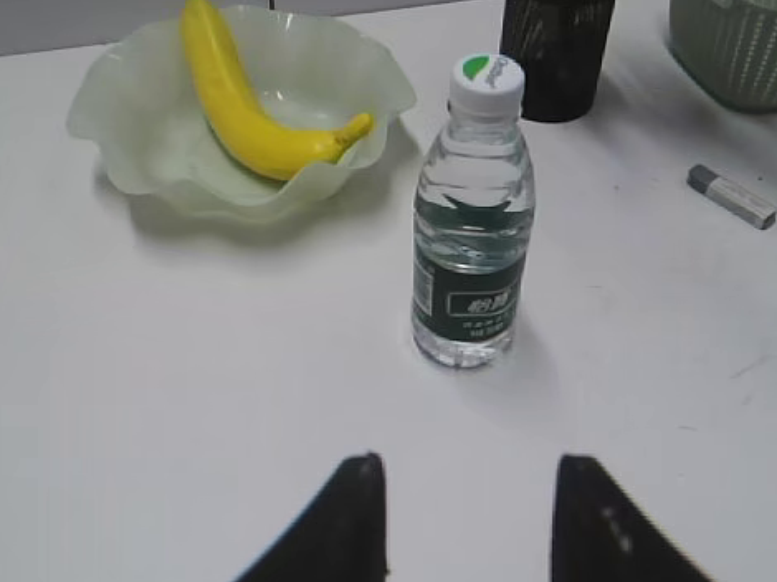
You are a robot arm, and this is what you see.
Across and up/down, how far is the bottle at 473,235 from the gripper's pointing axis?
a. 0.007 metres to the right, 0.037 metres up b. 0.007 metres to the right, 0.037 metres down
b. 0.007 metres to the right, 0.037 metres down
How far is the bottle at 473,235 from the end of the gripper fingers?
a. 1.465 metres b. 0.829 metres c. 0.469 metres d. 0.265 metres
d. 0.265 metres
